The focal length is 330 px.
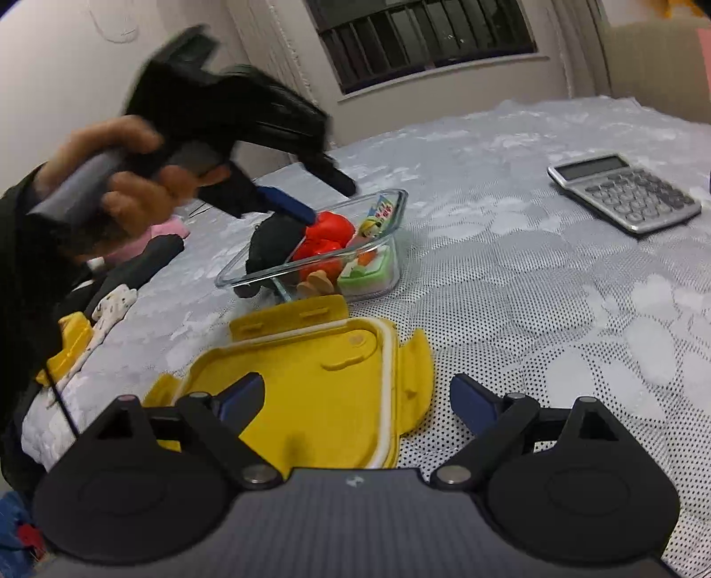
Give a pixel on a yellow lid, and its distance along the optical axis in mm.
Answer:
(311, 391), 207 mm

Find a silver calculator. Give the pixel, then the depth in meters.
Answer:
(626, 191), 0.244 meters

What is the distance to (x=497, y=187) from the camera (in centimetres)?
39.1

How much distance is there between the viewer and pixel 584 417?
0.069 meters

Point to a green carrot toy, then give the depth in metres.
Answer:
[369, 271], 0.275 metres

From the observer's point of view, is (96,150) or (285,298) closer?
(96,150)

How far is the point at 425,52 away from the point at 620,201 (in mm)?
2100

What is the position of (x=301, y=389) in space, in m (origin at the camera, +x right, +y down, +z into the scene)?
(-0.036, 0.059, 0.211)

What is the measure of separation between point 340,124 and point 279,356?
7.037ft

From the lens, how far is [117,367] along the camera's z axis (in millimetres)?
356

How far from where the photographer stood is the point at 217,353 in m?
0.277

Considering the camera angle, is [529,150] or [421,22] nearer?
[529,150]

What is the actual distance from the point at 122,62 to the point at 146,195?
1.653 meters

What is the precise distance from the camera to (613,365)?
13.8 cm

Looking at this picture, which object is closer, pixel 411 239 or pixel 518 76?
pixel 411 239

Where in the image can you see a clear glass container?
[391,202]

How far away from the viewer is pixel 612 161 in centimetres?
29.5

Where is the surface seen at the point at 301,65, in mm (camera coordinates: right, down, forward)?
(-363, -1582, 1798)

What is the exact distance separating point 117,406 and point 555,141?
0.693 metres

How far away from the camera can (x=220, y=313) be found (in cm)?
35.7

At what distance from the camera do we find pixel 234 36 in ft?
5.383
